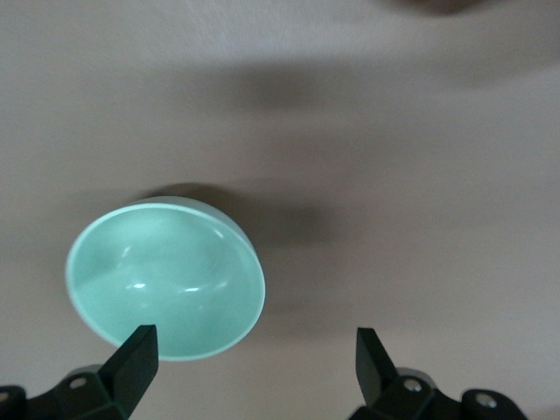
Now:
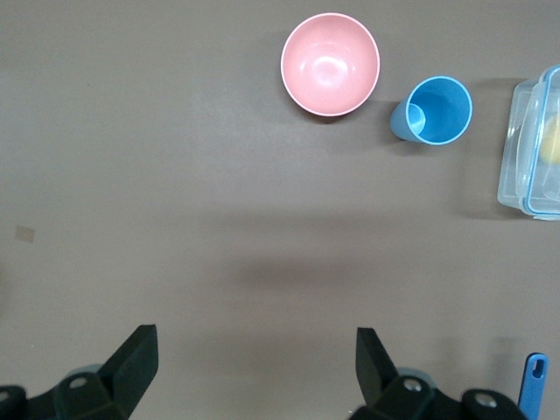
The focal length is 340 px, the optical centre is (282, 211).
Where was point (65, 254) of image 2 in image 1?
out of view
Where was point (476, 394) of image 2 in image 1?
on the gripper
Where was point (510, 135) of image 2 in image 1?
out of view
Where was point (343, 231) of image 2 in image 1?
[454, 239]
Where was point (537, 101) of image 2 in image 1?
out of view
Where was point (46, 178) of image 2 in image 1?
out of view
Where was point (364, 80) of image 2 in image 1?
out of view
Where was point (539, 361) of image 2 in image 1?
out of view
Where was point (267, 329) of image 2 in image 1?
[318, 383]
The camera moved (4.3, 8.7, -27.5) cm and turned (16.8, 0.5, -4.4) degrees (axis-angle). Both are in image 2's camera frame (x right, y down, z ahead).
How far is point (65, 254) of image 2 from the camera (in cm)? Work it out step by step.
Match in image 1: out of view, so can't triangulate
Depth by eye ≈ 55.1 cm
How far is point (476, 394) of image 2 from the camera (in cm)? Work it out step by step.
Match in image 1: it moves with the camera, so can't triangulate
Depth by eye ≈ 9.9 cm
